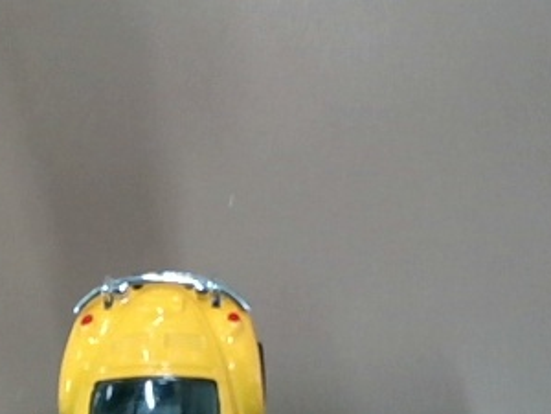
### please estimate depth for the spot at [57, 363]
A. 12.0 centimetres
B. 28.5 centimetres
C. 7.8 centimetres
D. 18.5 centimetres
B

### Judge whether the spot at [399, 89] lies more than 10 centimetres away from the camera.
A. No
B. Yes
B

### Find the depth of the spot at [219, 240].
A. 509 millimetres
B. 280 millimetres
B

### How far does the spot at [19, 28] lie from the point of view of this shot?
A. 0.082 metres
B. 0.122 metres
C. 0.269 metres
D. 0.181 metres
C

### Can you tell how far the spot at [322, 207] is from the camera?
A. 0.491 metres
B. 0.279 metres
B

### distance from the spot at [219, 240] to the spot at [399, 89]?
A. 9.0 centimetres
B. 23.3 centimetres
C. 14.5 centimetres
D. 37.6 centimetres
A

